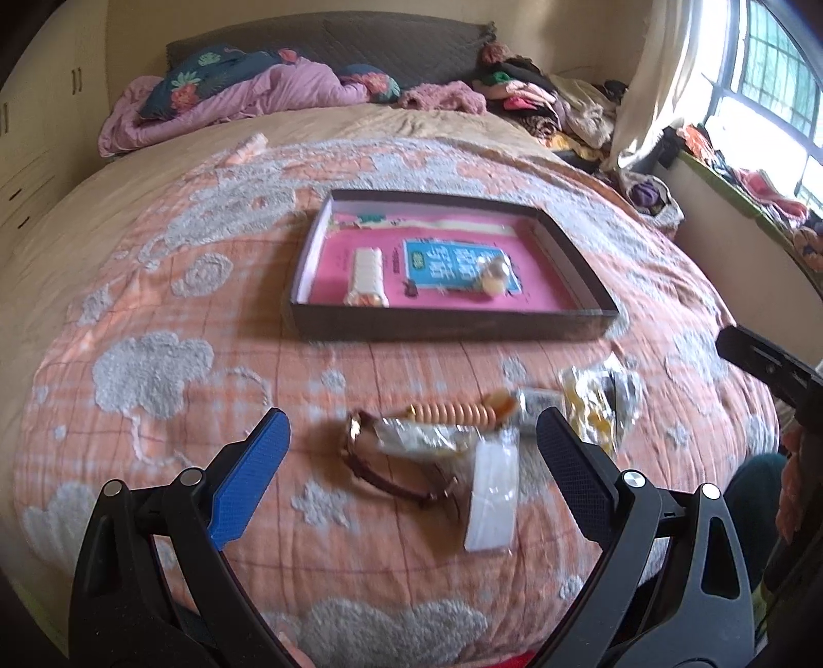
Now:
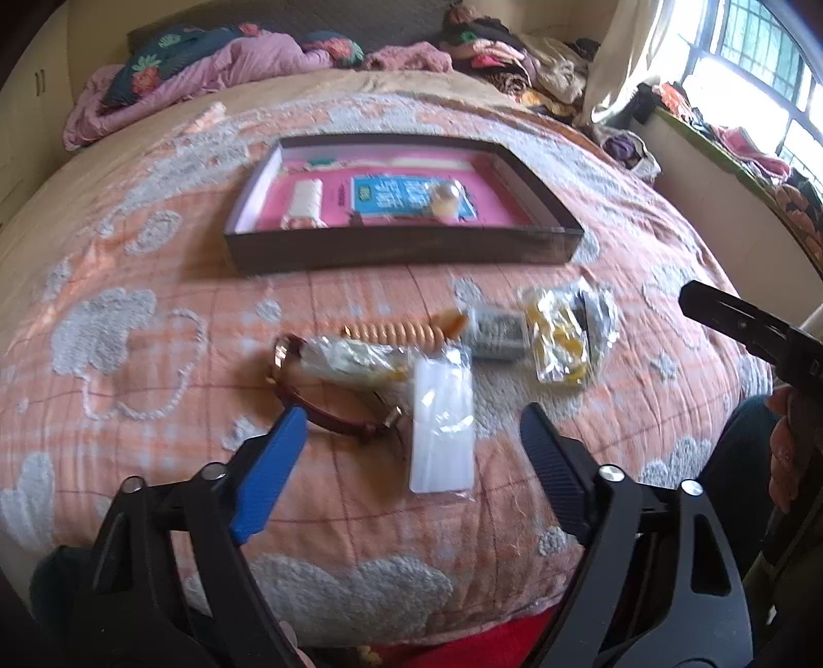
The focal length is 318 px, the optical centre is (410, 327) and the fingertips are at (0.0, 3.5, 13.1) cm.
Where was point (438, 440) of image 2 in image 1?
[490, 508]
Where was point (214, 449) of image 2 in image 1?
[284, 508]
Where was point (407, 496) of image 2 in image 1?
[459, 552]
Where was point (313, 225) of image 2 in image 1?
[379, 304]
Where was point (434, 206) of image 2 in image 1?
[485, 281]
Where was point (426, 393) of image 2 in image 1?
[482, 470]
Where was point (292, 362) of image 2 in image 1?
[361, 435]
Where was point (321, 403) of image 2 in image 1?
[386, 471]
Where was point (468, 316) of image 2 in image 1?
[517, 399]
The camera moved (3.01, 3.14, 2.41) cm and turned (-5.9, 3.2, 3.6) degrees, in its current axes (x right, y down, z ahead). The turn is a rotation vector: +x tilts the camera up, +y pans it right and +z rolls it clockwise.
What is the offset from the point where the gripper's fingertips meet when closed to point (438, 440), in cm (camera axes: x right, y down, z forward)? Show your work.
Match in image 1: (490, 508)
Lens distortion: too large to triangulate
Estimated depth ~ 15.3 cm
Right of the camera ~ 1.4 cm
Down from the camera ~ 5.7 cm
Offset = (right, down, depth) - fingertips = (1.4, 5.7, 15.3) - (0.0, 3.5, 13.1) = (1.4, 2.2, 2.2) cm
Would closing now pinch that exact spot? no
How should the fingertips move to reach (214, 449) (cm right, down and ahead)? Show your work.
Match in image 1: (284, 508)
Lens distortion: too large to triangulate
Estimated depth ~ 14.6 cm
Right of the camera ~ -11.2 cm
Down from the camera ~ 7.0 cm
Offset = (right, down, depth) - fingertips = (-11.2, 7.0, 14.6) - (0.0, 3.5, 13.1) = (-11.2, 3.5, 1.5) cm
Would closing now pinch that exact spot? no
